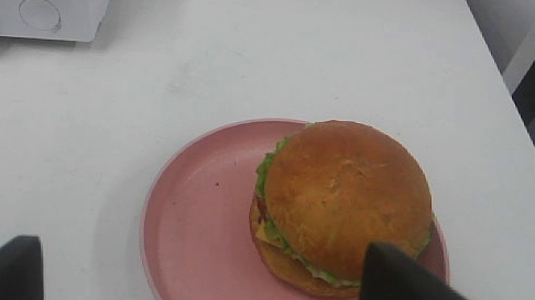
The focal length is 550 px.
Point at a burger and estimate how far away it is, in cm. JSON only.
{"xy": [345, 199], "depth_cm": 31.2}
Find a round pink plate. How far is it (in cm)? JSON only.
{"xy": [196, 265], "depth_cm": 37.9}
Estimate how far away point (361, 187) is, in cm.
31.3
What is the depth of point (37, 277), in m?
0.111
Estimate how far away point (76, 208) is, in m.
0.414
